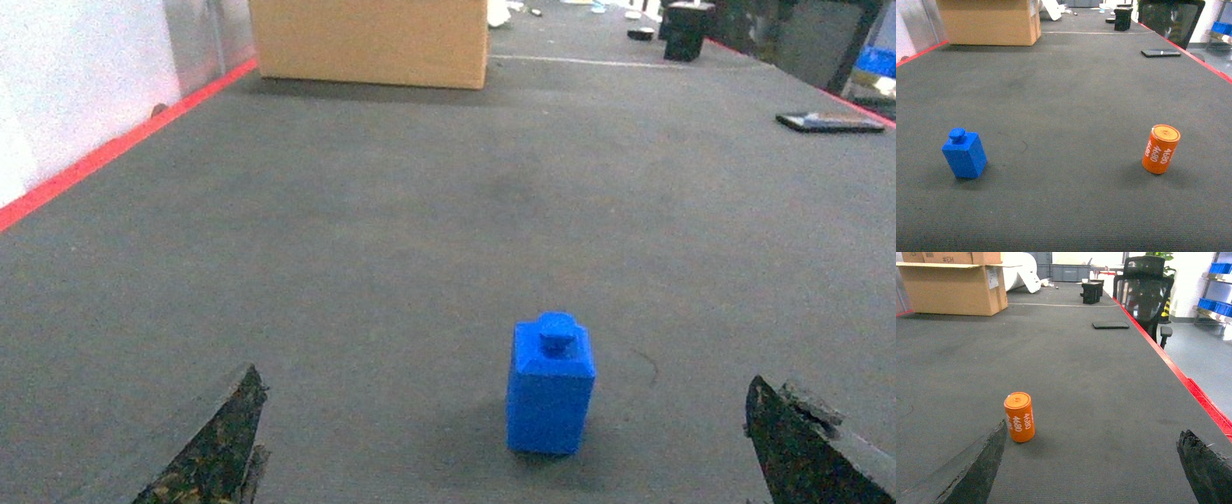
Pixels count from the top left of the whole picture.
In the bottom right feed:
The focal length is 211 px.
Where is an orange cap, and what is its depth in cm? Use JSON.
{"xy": [1019, 417], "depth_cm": 34.2}
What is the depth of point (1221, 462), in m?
0.075
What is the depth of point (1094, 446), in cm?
37.3
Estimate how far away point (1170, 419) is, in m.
0.440
